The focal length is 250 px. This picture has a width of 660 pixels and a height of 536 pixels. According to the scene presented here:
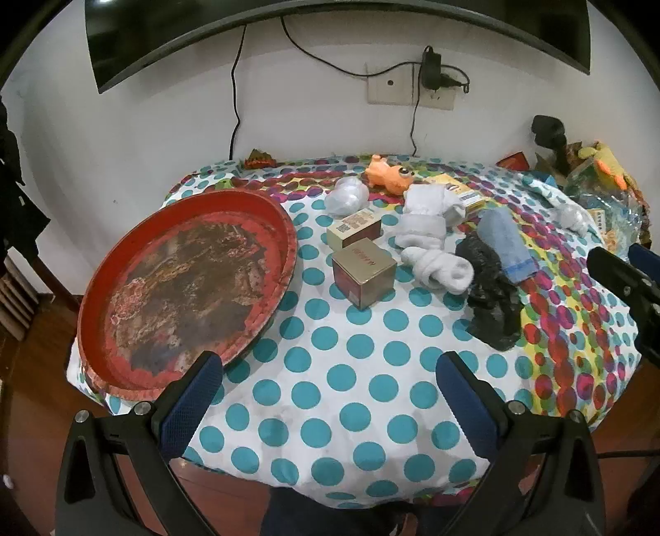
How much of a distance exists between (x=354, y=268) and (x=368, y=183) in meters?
0.24

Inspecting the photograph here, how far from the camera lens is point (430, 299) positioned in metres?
0.25

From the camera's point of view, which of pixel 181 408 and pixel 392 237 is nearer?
pixel 181 408

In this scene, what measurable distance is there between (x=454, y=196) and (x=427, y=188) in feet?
0.12

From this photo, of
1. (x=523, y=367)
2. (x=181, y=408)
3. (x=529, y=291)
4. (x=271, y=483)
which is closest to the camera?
(x=181, y=408)

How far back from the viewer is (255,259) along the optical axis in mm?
303

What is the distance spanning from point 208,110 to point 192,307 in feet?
1.34

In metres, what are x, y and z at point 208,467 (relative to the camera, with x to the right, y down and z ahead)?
(-0.101, 0.158, 0.153)

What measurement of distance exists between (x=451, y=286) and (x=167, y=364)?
296 mm

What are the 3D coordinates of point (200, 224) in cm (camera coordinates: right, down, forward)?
(-20.9, -9.1, 36.9)

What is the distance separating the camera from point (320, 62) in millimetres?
327

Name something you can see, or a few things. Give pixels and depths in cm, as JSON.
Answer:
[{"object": "blue cloth", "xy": [510, 243], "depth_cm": 24.3}, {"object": "polka-dot tablecloth", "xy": [338, 388], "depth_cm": 19.8}, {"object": "gold box", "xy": [363, 272], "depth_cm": 21.8}, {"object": "round red tray", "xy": [124, 256], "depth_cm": 31.9}, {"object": "orange toy", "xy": [390, 173], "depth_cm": 34.1}, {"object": "crumpled black bag", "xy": [493, 297], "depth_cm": 19.5}]

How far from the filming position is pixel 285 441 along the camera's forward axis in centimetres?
17.0

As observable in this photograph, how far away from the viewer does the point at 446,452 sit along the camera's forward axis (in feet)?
0.49

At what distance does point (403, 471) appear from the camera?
14.7 cm

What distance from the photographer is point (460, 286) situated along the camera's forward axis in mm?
220

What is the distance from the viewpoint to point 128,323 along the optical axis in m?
0.25

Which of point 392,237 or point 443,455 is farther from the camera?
point 392,237
